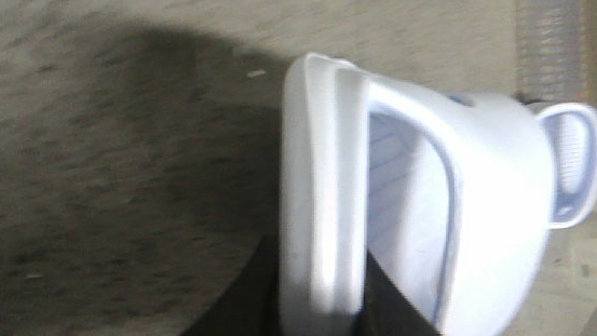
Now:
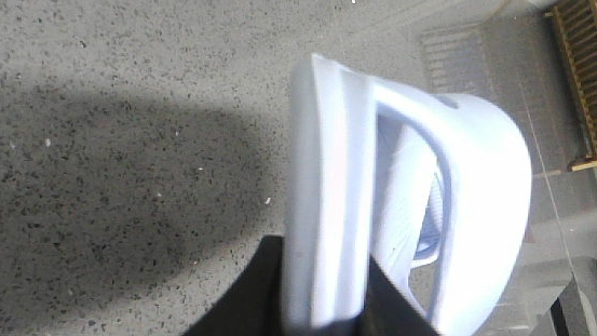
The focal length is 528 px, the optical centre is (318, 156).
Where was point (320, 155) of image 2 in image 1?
moved
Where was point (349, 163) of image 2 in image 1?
moved
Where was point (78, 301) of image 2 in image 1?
hidden
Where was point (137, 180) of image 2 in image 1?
hidden
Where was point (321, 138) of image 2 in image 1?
moved
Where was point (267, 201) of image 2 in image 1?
hidden
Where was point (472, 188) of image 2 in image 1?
moved
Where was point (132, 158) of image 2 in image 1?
hidden
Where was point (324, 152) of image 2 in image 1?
moved
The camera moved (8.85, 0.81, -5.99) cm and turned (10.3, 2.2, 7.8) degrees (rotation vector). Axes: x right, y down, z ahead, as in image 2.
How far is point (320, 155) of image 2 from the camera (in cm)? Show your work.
Match in image 1: it moved, so can't triangulate
Estimated depth ≈ 9.4 cm
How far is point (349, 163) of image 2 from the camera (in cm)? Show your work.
Match in image 1: it moved, so can't triangulate
Estimated depth ≈ 9.5 cm
